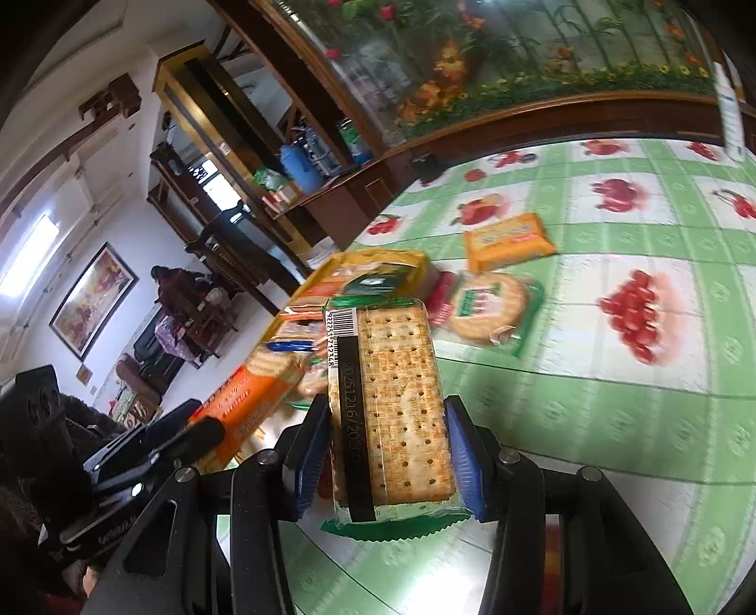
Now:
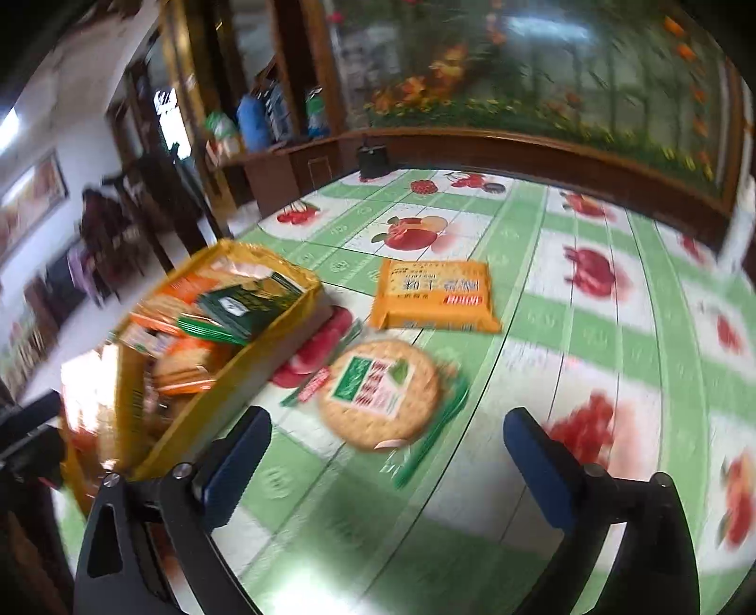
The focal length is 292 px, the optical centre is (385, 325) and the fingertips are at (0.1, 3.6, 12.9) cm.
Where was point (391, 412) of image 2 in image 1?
[498, 312]
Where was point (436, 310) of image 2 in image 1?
[509, 249]
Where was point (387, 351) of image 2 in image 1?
[484, 281]
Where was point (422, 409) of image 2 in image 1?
[516, 305]
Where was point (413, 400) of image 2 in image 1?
[510, 302]
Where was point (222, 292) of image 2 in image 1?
[355, 280]
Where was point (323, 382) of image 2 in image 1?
[449, 312]
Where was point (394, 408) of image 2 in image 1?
[499, 309]
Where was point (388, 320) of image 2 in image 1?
[480, 265]
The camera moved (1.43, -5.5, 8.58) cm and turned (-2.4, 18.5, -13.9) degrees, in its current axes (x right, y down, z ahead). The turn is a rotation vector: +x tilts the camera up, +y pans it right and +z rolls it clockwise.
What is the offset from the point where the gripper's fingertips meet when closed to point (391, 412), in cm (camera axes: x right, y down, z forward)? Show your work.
Same point in image 1: (498, 312)
Lens distortion: small
With the camera's turn undone = (498, 312) rotated by (2.4, -18.5, 13.9) degrees = (401, 316)
Disparity in y = 316 − 412 = -96 px
Pixels from centre = 316 − 325 = -9 px
Depth = (focal length × move down − pixels from centre × move ahead) / disparity = (292 × (-5.5) − (-9) × 8.58) / (-96) = (-1606 − (-77.22)) / (-96) = -1528.78 / (-96) = 15.9 cm
Right of the camera ≈ 0.4 cm
Down from the camera ≈ 4.9 cm
From the fingertips = (right, down, depth) − fingertips = (0.4, 4.9, 15.9) − (0.1, 3.6, 12.9) = (0.3, 1.3, 3.0) cm
Would the fingertips close on that exact spot? no
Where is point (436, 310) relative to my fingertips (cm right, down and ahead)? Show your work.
Same point in image 1: (509, 249)
Lens distortion: too large to triangulate
Depth by eye ≈ 20.3 cm
Right of the camera = (x − centre x) × depth / focal length = (436 − 385) × 20.3 / 292 = 3.5 cm
Down from the camera = (y − centre y) × depth / focal length = (310 − 325) × 20.3 / 292 = -1.0 cm
From the fingertips = (right, down, depth) − fingertips = (3.5, -1.0, 20.3) − (0.1, 3.6, 12.9) = (3.4, -4.6, 7.4) cm
Would the fingertips close on that exact spot? no
